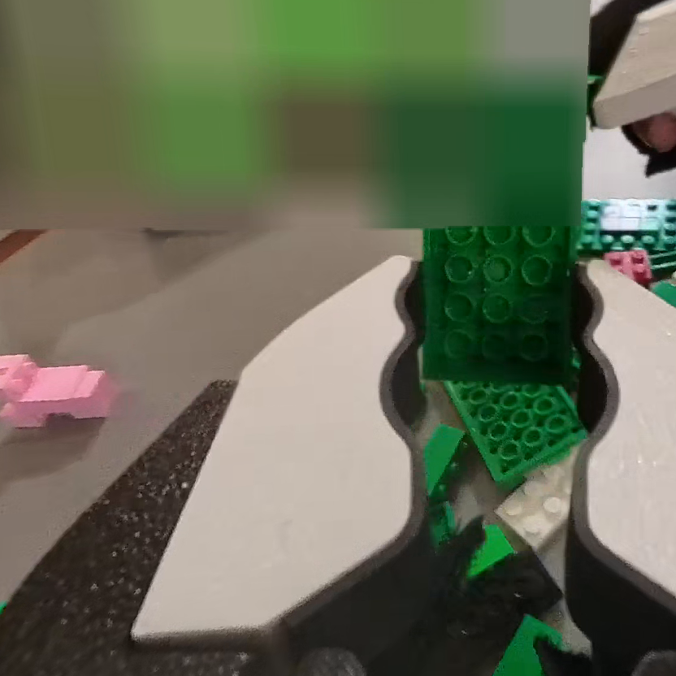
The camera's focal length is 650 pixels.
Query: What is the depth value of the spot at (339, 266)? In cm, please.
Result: about 29.4 cm
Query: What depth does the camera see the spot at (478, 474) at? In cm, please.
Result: about 20.0 cm
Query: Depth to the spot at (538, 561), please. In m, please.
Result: about 0.169 m
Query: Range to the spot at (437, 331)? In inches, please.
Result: about 5.5 in
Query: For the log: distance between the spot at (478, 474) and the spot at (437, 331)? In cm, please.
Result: about 7.7 cm
